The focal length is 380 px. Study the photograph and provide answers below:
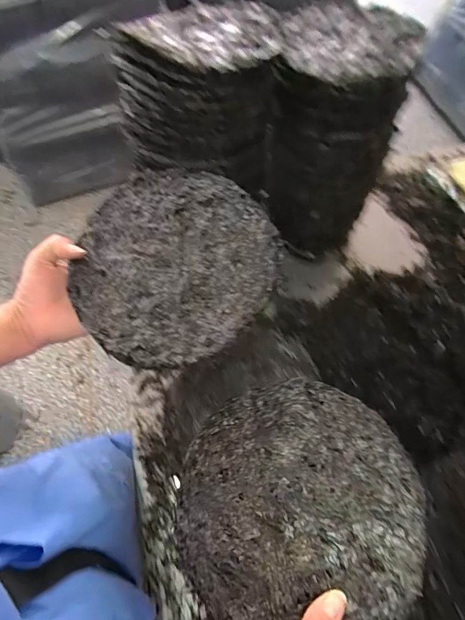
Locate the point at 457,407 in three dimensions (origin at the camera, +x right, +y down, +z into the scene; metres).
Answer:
(0.346, 0.150, 0.577)

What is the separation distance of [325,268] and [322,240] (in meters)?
0.069

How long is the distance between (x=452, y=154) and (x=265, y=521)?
96.2 cm

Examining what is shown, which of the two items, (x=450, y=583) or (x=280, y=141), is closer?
(x=450, y=583)

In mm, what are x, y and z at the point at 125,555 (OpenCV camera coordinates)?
(-110, 252, 390)

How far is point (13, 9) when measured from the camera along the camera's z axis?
4.542 ft

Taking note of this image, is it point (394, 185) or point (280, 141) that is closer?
point (280, 141)

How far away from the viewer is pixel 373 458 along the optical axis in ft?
1.028

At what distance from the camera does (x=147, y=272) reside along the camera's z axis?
1.168 ft

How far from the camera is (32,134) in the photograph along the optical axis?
1.728 meters

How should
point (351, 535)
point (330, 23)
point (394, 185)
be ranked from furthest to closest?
1. point (394, 185)
2. point (330, 23)
3. point (351, 535)

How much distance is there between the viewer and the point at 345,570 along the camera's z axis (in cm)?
27.6

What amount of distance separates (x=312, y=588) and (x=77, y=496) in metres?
0.219

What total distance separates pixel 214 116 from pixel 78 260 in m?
0.236

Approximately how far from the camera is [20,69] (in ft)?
5.010

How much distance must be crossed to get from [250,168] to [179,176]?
187 millimetres

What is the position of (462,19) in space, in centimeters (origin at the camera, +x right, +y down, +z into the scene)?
(113.1, -142.8, 183.1)

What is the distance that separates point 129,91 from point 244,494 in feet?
1.519

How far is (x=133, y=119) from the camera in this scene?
1.589 ft

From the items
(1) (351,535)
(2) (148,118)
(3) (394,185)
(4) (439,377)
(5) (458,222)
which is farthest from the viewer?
(3) (394,185)

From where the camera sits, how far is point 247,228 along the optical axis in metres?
0.361

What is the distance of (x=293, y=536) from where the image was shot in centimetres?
29.5

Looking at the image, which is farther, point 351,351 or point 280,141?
point 351,351
